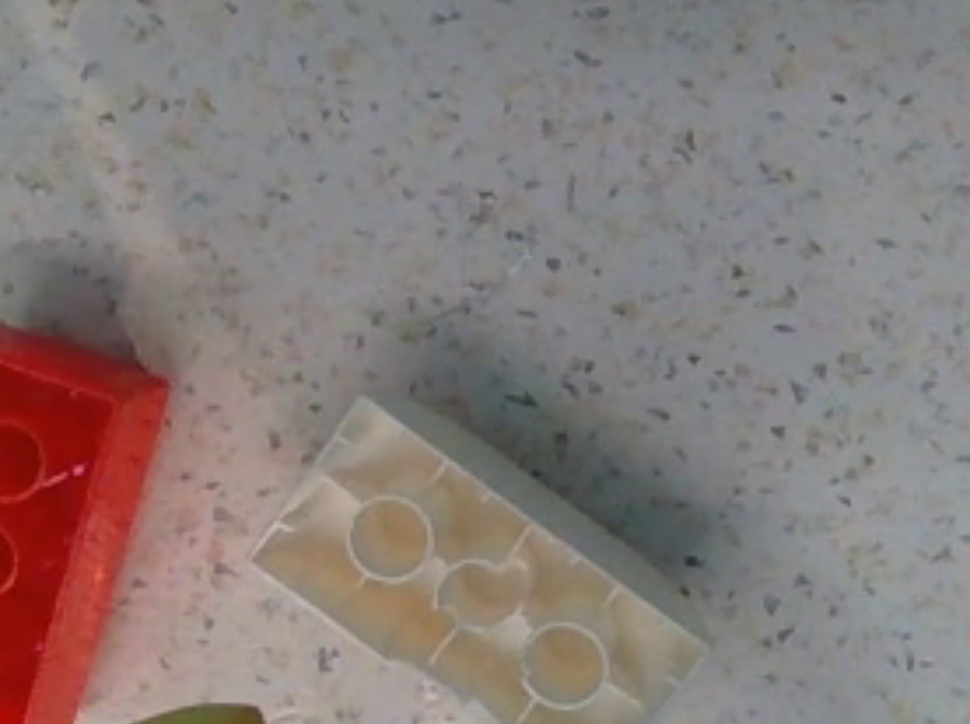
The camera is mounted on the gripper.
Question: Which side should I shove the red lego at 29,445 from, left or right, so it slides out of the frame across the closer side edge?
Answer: Right

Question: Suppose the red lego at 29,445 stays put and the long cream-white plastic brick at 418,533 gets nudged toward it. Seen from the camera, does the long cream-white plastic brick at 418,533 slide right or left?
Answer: Left

